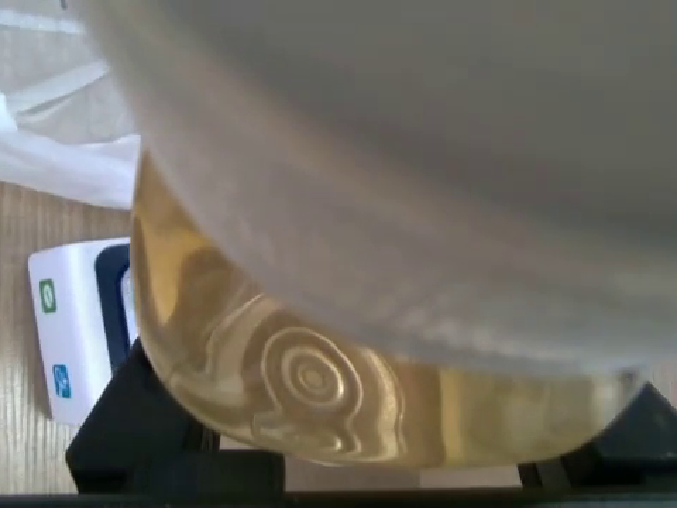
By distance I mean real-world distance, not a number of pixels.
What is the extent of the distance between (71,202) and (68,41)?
10.4 cm

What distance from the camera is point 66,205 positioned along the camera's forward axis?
0.269m

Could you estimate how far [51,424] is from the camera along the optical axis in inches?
9.76

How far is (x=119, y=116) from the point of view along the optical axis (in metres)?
0.291

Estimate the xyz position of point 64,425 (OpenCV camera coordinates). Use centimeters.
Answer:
(-15.7, 9.8, 25.3)

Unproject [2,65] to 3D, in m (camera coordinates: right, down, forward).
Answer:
(-0.187, -0.105, 0.243)

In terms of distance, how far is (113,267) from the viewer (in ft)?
0.748

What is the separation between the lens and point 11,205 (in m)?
0.247

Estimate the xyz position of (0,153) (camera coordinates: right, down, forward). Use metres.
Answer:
(-0.146, -0.044, 0.189)

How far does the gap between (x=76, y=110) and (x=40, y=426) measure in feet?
0.610

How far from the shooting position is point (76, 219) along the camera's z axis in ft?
0.893

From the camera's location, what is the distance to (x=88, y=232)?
276mm

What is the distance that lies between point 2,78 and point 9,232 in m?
0.085

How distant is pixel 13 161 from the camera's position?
0.193m

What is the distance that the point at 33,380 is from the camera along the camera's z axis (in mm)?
244

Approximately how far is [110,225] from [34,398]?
0.110 meters
